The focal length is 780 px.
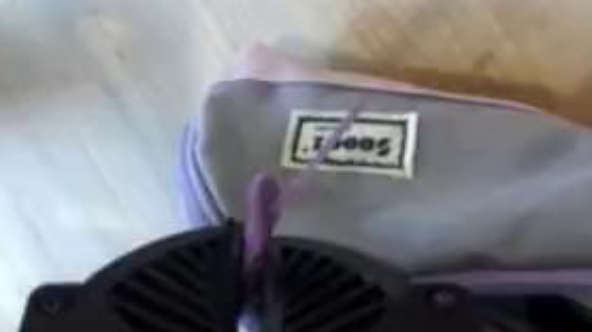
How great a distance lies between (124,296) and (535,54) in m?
0.173

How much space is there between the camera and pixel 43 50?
0.350 meters

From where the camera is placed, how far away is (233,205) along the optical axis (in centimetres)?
21.4

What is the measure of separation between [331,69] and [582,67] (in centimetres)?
8.8

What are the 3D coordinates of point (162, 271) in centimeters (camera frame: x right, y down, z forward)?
(-3.0, 2.3, 17.1)

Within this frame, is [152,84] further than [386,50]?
Yes

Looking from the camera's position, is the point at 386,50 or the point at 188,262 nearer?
the point at 188,262

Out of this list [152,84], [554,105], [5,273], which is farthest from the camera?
[5,273]

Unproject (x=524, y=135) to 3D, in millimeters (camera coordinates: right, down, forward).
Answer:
(62, -8, 219)

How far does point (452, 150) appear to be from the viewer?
0.219 m

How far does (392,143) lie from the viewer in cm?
22.3

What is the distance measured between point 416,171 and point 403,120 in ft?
0.060

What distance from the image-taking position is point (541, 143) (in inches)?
8.53

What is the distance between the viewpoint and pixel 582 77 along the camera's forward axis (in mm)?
270

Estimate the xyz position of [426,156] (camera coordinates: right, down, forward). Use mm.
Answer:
(36, -3, 219)

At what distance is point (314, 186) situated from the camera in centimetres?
21.9

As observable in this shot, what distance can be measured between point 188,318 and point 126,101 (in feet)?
0.638

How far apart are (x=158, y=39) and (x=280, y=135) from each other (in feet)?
0.392

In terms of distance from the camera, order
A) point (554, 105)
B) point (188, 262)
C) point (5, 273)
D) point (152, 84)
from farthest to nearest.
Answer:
point (5, 273) > point (152, 84) > point (554, 105) > point (188, 262)

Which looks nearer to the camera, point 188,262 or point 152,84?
point 188,262

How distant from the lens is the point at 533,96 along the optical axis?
277mm

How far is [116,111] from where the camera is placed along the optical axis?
344mm

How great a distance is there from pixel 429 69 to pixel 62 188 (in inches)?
7.24
